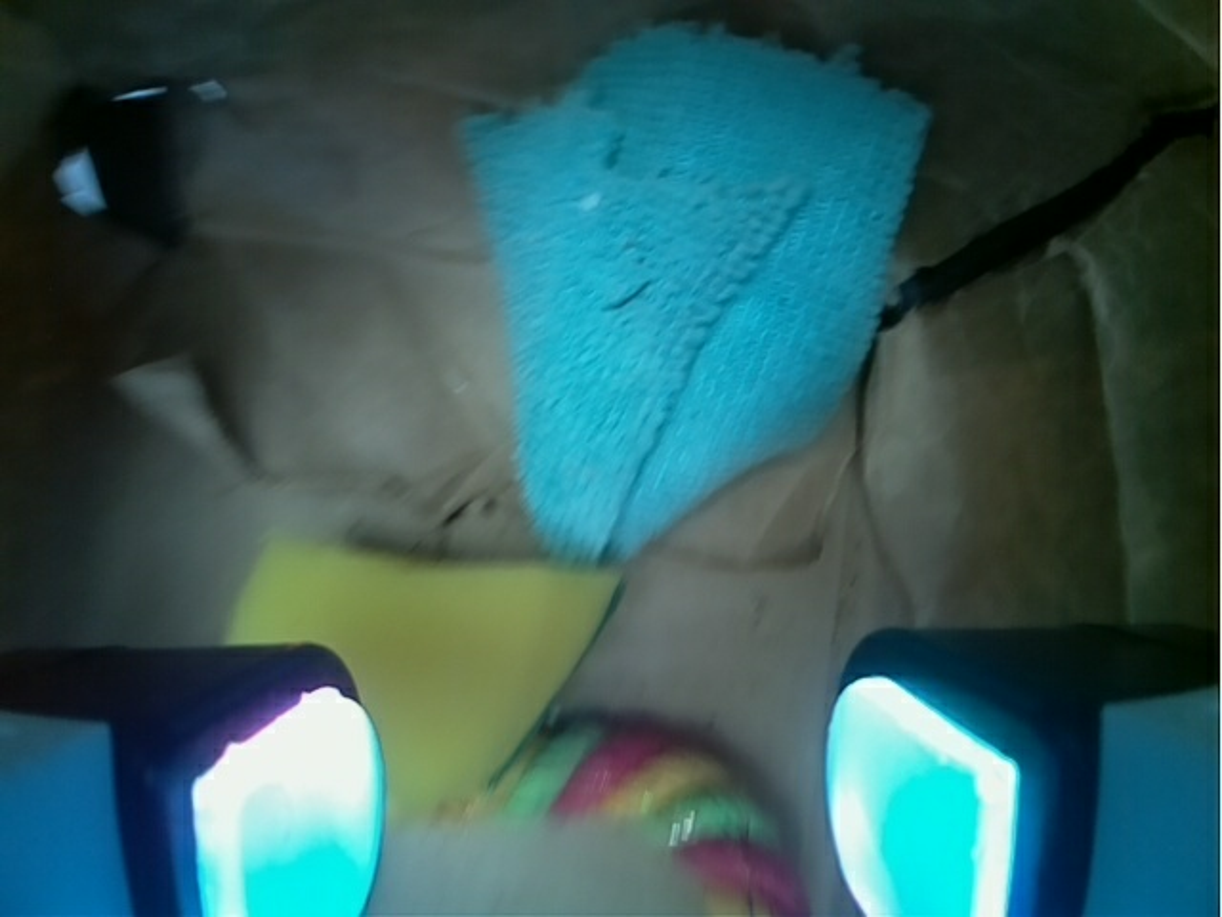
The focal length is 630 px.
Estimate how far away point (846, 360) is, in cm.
9.3
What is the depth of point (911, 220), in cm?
9.8
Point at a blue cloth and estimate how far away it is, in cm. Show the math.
Pixel: (694, 218)
Edges: (507, 314), (889, 250)
Size in pixels = √((889 - 507)² + (314 - 250)²) = 387 px
Actual size ≈ 5.5 cm
Distance from the camera = focal length · actual size / size in pixels = 630 · 5.5 / 387 = 9.0 cm
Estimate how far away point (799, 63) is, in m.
0.08
